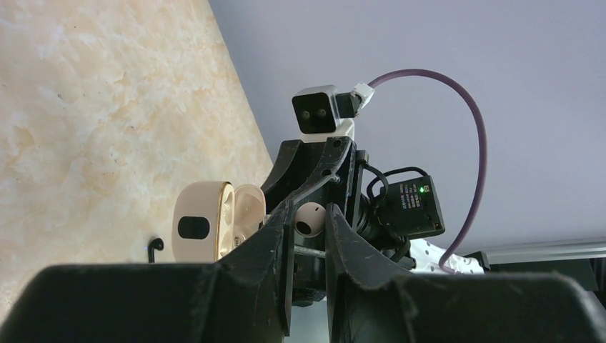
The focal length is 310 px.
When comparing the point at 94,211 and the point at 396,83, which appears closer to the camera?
the point at 94,211

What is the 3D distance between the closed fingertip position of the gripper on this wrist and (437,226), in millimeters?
199

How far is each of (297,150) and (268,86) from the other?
1.562 feet

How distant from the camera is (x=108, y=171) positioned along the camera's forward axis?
1.142 feet

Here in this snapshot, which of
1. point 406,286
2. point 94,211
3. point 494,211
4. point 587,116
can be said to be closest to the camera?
point 406,286

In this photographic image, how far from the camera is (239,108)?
0.640 m

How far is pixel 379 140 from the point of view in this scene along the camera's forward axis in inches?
28.12

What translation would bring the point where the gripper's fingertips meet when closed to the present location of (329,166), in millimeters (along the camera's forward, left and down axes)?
(98, -17, -24)

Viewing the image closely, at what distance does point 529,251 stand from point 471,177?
0.236 m

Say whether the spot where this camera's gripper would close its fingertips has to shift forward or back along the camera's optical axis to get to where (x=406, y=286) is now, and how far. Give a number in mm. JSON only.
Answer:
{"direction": "back", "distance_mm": 111}

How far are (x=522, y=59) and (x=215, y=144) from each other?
23.20 inches

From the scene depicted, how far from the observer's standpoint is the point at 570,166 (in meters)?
0.641

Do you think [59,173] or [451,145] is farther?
[451,145]

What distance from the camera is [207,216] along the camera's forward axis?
0.170 m

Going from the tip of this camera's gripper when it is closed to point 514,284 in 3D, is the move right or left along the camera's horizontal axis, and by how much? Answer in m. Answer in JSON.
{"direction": "right", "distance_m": 0.023}

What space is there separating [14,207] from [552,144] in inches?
33.33

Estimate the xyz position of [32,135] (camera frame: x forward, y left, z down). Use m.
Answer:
(0.285, 0.257, -0.034)

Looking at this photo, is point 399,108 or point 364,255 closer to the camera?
point 364,255

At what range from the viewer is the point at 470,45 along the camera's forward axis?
58.4 cm

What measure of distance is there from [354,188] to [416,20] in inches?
18.62

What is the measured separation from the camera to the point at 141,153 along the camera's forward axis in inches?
15.44

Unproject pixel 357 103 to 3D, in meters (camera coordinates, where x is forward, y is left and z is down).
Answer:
(0.297, -0.048, -0.066)

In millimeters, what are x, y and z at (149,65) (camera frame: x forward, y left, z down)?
(433, 224, -150)

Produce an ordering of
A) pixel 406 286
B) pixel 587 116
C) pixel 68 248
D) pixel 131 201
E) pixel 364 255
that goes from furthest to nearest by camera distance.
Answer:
pixel 587 116
pixel 131 201
pixel 68 248
pixel 364 255
pixel 406 286

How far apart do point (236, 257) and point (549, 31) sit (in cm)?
70.0

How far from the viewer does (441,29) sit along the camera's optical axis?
0.584 meters

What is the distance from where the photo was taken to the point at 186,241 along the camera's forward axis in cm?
17.2
